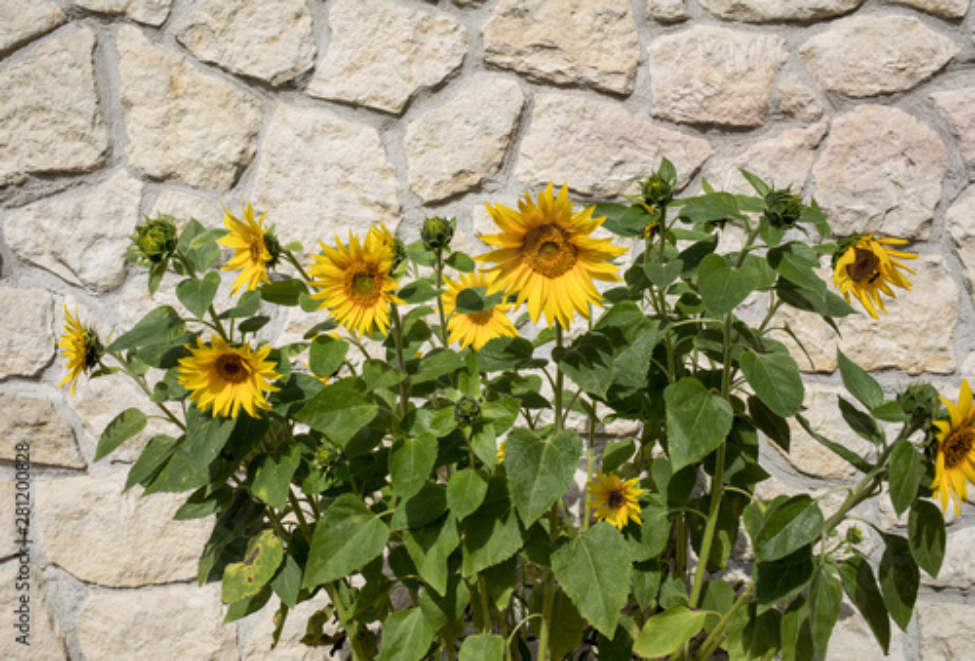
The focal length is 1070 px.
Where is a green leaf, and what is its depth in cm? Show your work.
Location: (595, 574)
Opposite edges: (589, 529), (603, 634)
Size in pixels = √((603 − 589)² + (634 − 529)²) = 106 px
Actual size ≈ 12.9 cm
Distance = focal length × actual size ÷ size in pixels = 1070 × 12.9 ÷ 106 = 130.2 cm
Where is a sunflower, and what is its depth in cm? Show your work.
Location: (550, 256)
Opposite edges: (500, 205), (595, 303)
Size in pixels = √((595 − 500)² + (303 − 205)²) = 136 px
Actual size ≈ 15.7 cm
Distance = focal length × actual size ÷ size in pixels = 1070 × 15.7 ÷ 136 = 123.5 cm
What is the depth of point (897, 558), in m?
1.292
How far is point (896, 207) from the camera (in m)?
1.835
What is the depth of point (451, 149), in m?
1.914
